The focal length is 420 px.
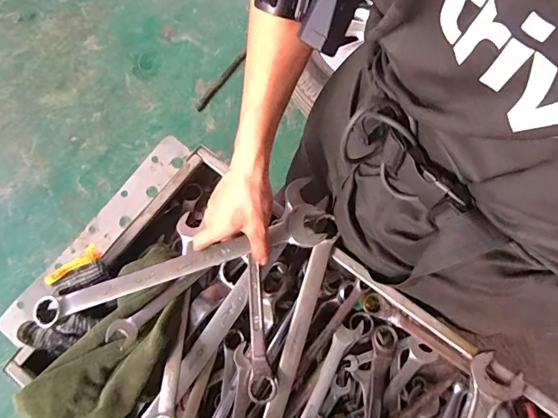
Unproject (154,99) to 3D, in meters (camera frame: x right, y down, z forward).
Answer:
(-0.437, -0.386, 1.474)

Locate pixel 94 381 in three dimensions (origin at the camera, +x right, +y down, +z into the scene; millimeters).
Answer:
(-202, 190, 459)

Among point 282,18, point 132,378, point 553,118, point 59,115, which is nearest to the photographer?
point 553,118

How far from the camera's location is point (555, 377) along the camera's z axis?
1.136 meters

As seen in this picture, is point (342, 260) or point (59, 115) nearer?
point (342, 260)

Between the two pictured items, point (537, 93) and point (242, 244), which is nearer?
point (537, 93)

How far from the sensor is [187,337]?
48.4 cm

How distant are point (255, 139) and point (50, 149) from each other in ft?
4.196

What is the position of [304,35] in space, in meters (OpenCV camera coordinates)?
(0.020, -0.140, 0.336)

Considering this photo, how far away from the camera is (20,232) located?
4.372 ft

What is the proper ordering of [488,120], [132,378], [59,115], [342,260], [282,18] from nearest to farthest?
1. [488,120]
2. [282,18]
3. [132,378]
4. [342,260]
5. [59,115]

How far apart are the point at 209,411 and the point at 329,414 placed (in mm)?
141

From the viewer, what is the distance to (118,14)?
5.247 feet

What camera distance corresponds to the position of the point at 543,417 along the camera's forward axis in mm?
473

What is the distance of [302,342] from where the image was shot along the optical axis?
48.9 centimetres

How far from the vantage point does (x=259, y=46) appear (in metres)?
0.369

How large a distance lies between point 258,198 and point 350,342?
0.218 metres

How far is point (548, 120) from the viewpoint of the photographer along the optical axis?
0.203 m

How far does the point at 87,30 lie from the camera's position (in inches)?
62.19

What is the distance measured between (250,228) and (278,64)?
16.8cm

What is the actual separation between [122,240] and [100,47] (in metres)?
1.307

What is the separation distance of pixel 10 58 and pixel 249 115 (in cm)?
157.8

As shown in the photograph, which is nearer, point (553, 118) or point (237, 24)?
point (553, 118)
